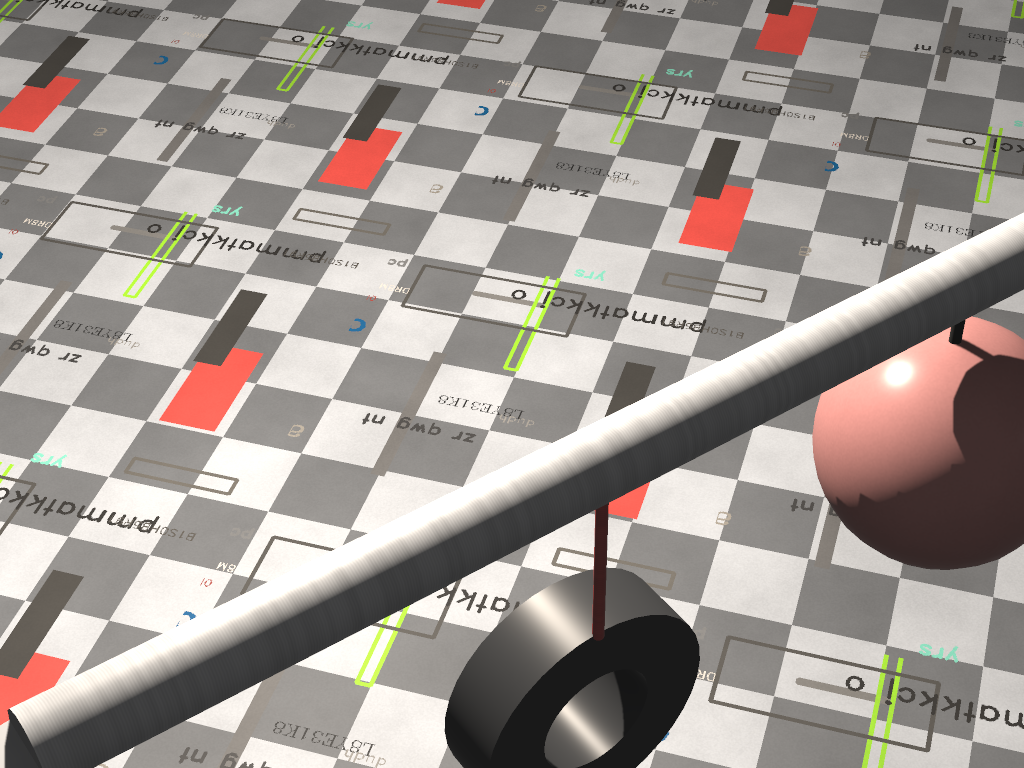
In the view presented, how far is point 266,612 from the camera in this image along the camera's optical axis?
353 millimetres

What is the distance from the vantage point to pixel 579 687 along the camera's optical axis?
44.1 cm

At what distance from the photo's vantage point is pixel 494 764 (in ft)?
1.44

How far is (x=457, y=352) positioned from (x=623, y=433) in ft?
1.29

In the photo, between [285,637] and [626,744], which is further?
[626,744]

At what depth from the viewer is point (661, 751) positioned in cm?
62.1

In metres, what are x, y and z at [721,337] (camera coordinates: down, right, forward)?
(-0.020, 0.090, 0.785)

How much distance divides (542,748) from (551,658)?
1.17 inches

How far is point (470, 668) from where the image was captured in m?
0.44

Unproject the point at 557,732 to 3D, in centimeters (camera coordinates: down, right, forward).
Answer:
(9.0, 1.2, 47.1)

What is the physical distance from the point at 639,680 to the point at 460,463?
0.27m

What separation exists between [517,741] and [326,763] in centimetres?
19.6

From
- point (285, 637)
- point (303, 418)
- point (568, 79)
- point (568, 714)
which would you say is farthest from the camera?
point (568, 79)

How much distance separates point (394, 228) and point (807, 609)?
11.30 inches

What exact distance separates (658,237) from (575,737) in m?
0.41

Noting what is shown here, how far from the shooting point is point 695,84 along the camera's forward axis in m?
0.94

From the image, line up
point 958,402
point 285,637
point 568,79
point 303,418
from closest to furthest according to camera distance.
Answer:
point 285,637 → point 958,402 → point 303,418 → point 568,79

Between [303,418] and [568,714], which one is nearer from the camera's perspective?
[568,714]

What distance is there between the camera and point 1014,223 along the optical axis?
0.45 metres

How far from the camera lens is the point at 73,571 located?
0.69 m

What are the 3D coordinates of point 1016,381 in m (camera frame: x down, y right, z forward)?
(-0.001, 0.124, 0.449)

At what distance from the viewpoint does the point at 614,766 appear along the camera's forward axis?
0.47 metres

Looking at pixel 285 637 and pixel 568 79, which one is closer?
pixel 285 637
